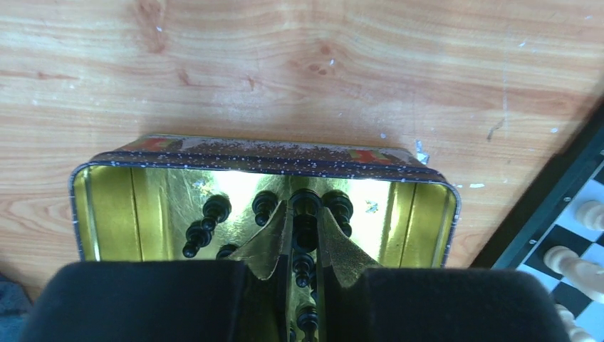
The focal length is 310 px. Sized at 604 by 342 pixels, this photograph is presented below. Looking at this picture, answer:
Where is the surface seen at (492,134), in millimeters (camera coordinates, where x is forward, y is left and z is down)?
(183, -111, -24)

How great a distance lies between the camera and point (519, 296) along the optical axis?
3.2 centimetres

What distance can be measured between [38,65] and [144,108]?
5.7 cm

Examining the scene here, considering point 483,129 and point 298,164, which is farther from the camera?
point 483,129

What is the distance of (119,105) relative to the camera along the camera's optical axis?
6.69 inches

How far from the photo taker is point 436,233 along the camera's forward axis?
0.152 meters

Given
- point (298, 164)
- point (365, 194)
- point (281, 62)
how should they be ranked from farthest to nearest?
point (365, 194)
point (281, 62)
point (298, 164)

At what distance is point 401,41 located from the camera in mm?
165

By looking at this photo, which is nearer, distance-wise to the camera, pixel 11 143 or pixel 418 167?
pixel 418 167

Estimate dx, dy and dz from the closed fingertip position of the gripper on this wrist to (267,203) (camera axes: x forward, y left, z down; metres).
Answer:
(0.031, 0.023, -0.001)

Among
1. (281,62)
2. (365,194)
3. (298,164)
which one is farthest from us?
(365,194)

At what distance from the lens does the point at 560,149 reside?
187mm

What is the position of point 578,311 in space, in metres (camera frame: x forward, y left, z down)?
(0.207, -0.184, 0.093)

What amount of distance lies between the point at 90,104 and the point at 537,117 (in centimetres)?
25.7

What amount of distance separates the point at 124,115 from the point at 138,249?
3.28 inches

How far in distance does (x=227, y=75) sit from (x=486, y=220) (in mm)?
185

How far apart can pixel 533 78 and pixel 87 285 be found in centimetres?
21.8

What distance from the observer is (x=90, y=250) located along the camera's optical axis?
0.144m

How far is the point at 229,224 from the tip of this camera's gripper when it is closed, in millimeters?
64

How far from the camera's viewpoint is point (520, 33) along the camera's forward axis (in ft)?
0.543

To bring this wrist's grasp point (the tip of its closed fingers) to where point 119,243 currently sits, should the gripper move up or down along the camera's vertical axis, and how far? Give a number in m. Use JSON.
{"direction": "down", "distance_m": 0.020}

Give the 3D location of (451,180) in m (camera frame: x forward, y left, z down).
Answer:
(0.191, -0.090, 0.004)

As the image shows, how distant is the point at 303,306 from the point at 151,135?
0.145m

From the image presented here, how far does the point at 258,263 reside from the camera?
76 mm

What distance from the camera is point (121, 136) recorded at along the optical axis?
17.5cm

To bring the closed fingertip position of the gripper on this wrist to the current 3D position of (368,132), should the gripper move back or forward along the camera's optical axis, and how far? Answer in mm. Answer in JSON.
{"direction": "forward", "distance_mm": 31}

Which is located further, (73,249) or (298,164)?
(73,249)
